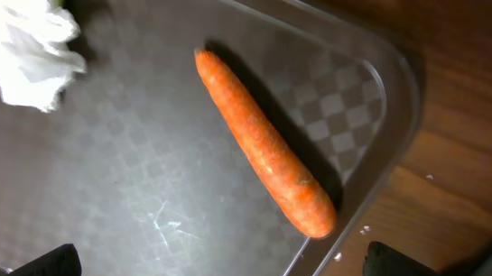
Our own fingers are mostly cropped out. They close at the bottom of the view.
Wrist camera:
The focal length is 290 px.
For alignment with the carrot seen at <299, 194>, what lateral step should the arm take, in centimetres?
right 5.0 cm
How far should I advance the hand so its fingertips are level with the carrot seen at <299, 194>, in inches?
about 3.1 in
